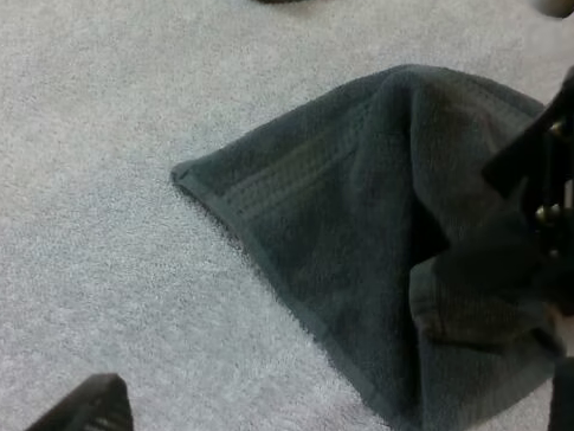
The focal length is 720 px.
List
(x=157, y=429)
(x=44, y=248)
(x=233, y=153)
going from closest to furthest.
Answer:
(x=157, y=429)
(x=44, y=248)
(x=233, y=153)

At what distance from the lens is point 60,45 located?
0.497 meters

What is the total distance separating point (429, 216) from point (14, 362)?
239 millimetres

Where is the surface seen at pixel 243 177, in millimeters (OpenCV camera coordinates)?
(-27, -24, 447)

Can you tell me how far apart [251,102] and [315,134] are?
0.178ft

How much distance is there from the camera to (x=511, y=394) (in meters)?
0.389

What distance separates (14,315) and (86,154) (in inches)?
4.43

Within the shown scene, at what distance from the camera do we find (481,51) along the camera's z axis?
544 mm

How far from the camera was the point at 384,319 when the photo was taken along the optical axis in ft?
1.328

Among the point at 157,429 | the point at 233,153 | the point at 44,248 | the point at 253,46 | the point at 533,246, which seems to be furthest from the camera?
the point at 253,46

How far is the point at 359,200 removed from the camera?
1.454 feet

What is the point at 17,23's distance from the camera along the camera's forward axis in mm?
504

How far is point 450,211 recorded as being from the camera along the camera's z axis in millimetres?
414

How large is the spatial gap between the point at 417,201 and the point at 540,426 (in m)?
0.143

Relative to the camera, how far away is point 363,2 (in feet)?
1.833

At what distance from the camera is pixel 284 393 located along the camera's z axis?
376mm

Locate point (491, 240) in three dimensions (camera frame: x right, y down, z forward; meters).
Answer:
(0.087, 0.011, 0.303)

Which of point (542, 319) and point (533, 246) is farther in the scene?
point (542, 319)

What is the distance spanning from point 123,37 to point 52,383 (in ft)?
0.825

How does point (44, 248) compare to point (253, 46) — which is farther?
point (253, 46)

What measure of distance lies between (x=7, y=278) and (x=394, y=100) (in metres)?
0.247

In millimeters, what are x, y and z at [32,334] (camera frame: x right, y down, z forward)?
(-132, 62, 381)

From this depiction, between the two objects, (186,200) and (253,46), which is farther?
(253,46)
